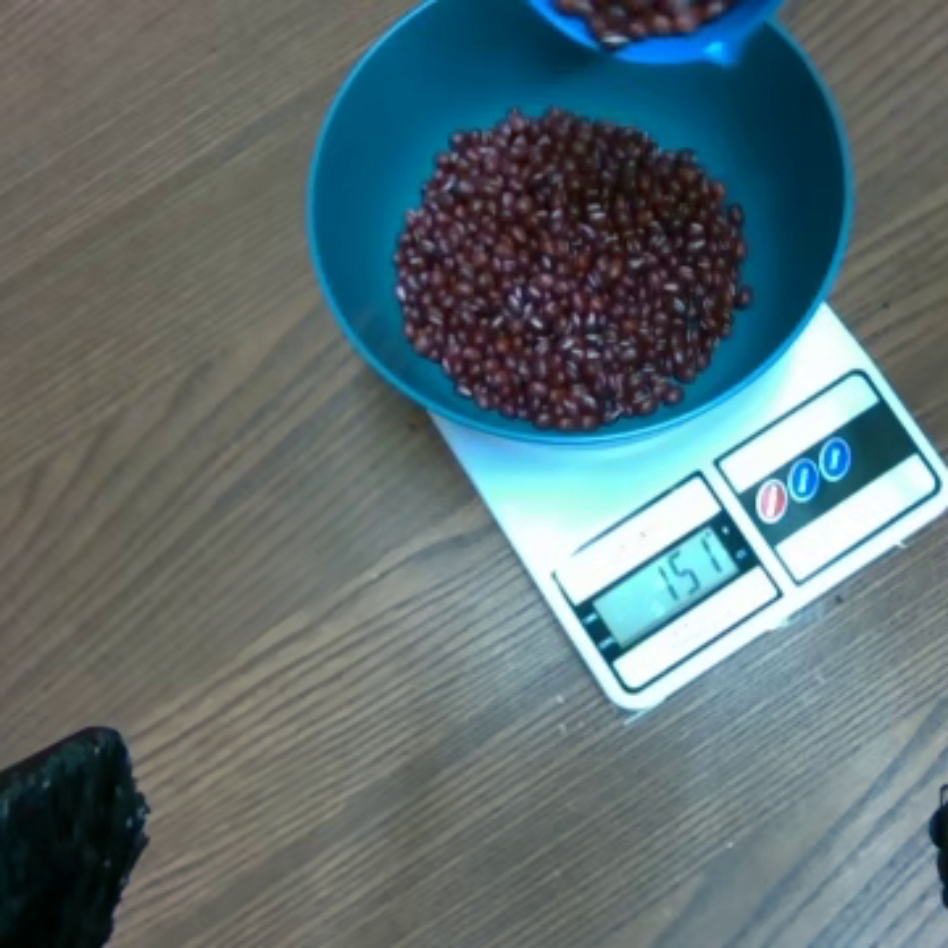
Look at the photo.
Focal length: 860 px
Straight-line range from the fingertips to the blue bowl @ <467, 61>: 27.5 centimeters.
In this image, the white scale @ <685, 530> sits on the gripper's right.
Only counting the approach direction, the white scale is forward of the fingertip plane by 20.7 centimeters.
